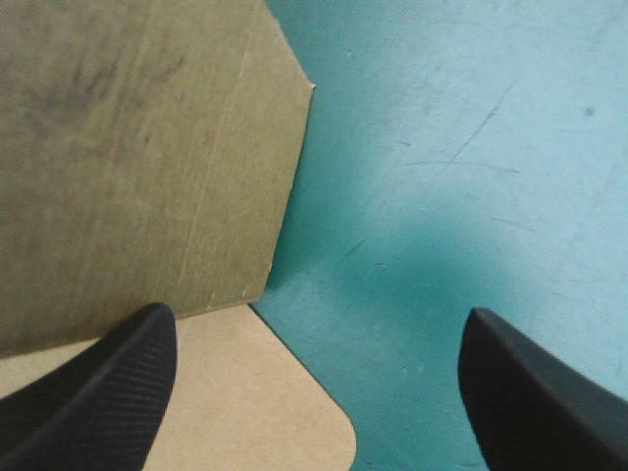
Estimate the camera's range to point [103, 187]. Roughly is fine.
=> 4in
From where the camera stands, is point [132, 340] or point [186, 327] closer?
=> point [132, 340]
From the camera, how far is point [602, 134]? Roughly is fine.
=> 8in
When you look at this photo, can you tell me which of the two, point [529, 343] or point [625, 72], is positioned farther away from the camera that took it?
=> point [625, 72]
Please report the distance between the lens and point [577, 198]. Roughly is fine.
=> 8in
